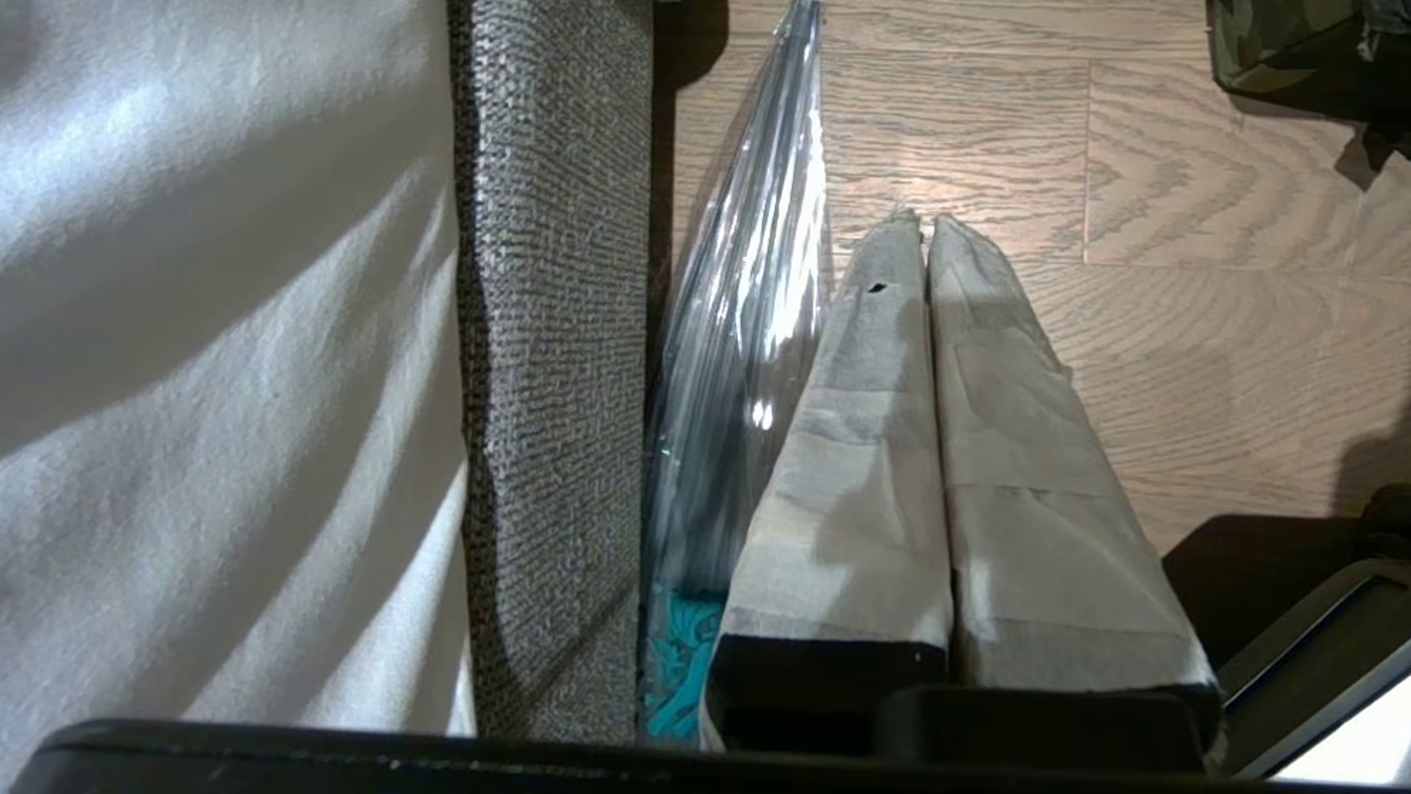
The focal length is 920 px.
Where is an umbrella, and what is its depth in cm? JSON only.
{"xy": [741, 332], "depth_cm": 54.9}
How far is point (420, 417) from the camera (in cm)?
24.4
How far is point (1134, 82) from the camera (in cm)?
59.9
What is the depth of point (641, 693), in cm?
50.8
